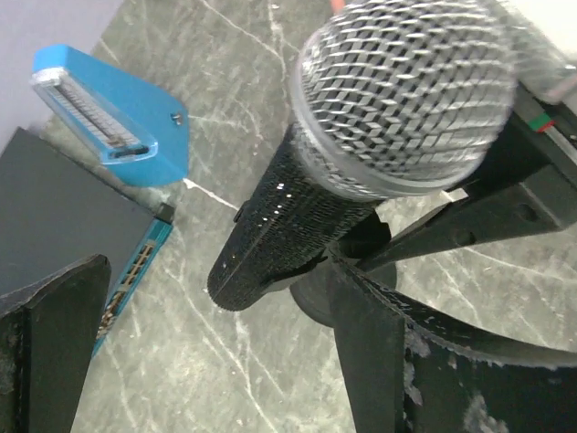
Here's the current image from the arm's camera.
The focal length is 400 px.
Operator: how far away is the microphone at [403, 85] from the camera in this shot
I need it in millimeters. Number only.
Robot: 81
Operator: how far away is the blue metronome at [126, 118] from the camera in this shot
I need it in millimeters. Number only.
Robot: 414
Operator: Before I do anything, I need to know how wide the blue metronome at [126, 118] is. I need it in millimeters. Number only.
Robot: 96
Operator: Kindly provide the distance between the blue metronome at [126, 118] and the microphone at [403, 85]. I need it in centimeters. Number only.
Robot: 37.2
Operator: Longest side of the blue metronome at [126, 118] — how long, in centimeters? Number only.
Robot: 20.6
